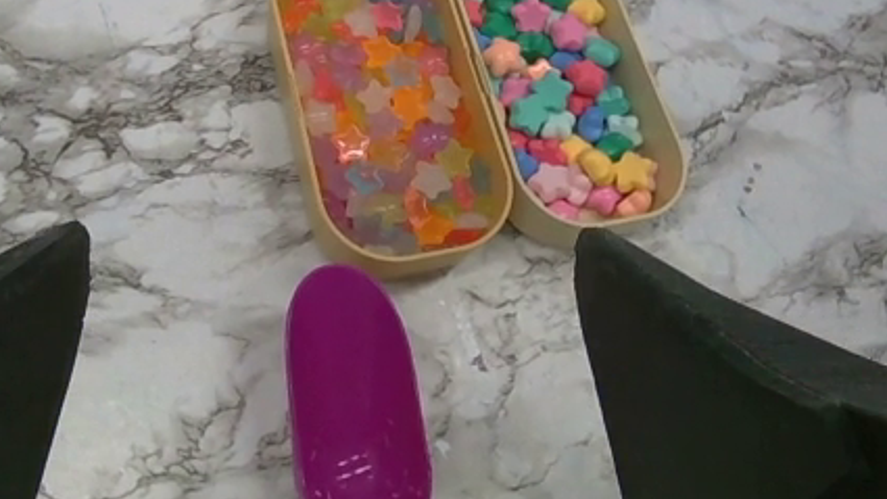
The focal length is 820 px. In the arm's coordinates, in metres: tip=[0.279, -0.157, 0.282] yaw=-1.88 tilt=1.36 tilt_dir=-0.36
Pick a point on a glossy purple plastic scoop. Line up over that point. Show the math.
Glossy purple plastic scoop: at (357, 433)
Going straight down, the gripper lands at: (245, 441)
Offset right in the image ≈ 0.050 m
Offset up in the image ≈ 0.002 m
Image right, in the arm's axes = (cos(yaw), sin(yaw)) = (cos(-1.88), sin(-1.88)) = (-0.304, -0.953)
Image up, in the arm's axes = (-sin(yaw), cos(yaw)) = (0.953, -0.304)
Move = offset right * image right + offset up * image up = 0.050 * (-0.304, -0.953) + 0.002 * (0.953, -0.304) = (-0.013, -0.048) m
New position = tip + move = (0.279, -0.157) + (-0.013, -0.048) = (0.266, -0.205) m
Distance to move = sqrt((-0.013)^2 + (-0.048)^2) = 0.050 m
Already lined up (within 0.02 m)? 0.050 >= 0.02, so no
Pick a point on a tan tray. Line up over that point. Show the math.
Tan tray: at (466, 67)
Going straight down, the gripper lands at: (245, 441)
Offset right in the image ≈ 0.105 m
Offset up in the image ≈ 0.190 m
Image right, in the arm's axes = (cos(yaw), sin(yaw)) = (cos(-1.88), sin(-1.88)) = (-0.304, -0.953)
Image up, in the arm's axes = (-sin(yaw), cos(yaw)) = (0.953, -0.304)
Move = offset right * image right + offset up * image up = 0.105 * (-0.304, -0.953) + 0.190 * (0.953, -0.304) = (0.149, -0.158) m
New position = tip + move = (0.279, -0.157) + (0.149, -0.158) = (0.428, -0.315) m
Distance to move = sqrt(0.149^2 + (-0.158)^2) = 0.217 m
Already lined up (within 0.02 m)? 0.217 >= 0.02, so no
